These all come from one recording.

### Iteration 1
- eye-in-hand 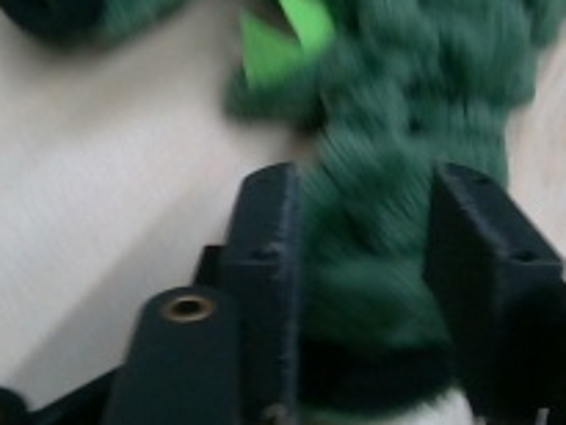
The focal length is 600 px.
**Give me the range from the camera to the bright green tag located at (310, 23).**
About 6.1 in

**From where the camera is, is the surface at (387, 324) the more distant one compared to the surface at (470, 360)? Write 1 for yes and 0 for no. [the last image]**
1


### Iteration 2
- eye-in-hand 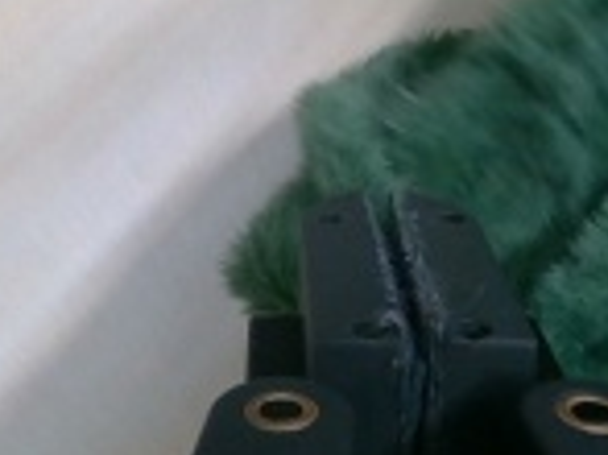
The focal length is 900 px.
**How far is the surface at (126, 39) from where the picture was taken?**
About 7.2 in

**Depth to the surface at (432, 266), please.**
About 3.7 in

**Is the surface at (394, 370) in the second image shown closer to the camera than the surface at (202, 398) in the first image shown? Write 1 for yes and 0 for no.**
0

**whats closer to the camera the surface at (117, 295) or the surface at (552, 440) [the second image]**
The surface at (552, 440)


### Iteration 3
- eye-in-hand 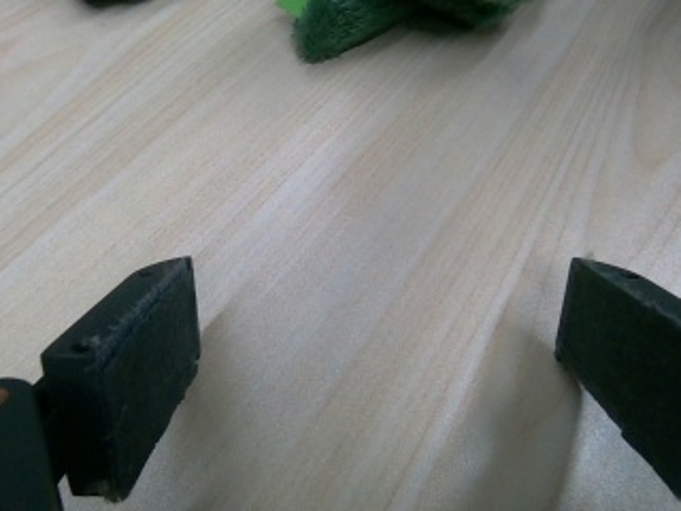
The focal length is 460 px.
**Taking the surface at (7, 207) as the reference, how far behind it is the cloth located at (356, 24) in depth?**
About 0.8 in

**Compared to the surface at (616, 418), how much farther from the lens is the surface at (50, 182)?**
About 2.1 in

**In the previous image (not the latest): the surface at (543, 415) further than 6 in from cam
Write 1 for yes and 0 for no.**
0

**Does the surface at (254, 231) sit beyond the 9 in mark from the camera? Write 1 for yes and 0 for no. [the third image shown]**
0

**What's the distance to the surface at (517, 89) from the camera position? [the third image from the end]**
About 6.4 in

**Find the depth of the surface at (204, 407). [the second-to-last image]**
About 6.0 in

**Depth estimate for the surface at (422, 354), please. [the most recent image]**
About 4.1 in

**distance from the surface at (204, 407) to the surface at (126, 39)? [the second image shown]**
About 3.1 in

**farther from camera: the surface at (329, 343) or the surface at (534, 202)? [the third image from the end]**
The surface at (534, 202)

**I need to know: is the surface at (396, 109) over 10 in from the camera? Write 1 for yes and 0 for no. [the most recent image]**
0

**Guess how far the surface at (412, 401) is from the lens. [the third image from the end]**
About 4.1 in

